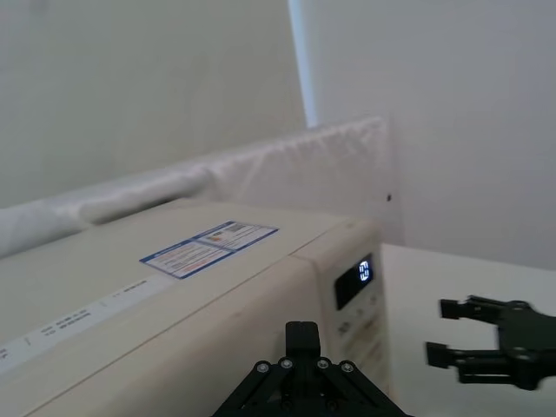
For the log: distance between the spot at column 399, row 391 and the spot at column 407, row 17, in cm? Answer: 70.9 cm.
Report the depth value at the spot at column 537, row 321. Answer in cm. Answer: 27.8 cm.
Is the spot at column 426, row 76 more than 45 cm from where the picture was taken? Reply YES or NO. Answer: YES.
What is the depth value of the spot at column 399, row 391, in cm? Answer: 39.8 cm.
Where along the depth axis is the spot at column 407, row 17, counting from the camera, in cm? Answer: 72.2 cm.
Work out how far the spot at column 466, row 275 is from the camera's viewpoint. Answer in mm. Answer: 595 mm.
